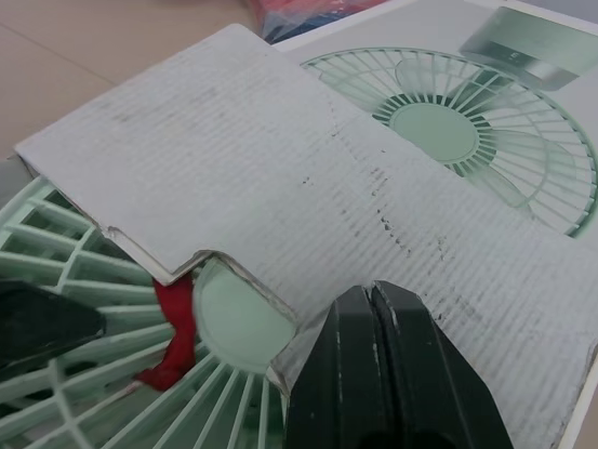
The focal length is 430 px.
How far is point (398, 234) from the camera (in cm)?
11.4
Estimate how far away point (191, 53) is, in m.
0.142
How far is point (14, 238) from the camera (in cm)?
11.1
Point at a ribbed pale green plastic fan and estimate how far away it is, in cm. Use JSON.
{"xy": [505, 137], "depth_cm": 14.5}
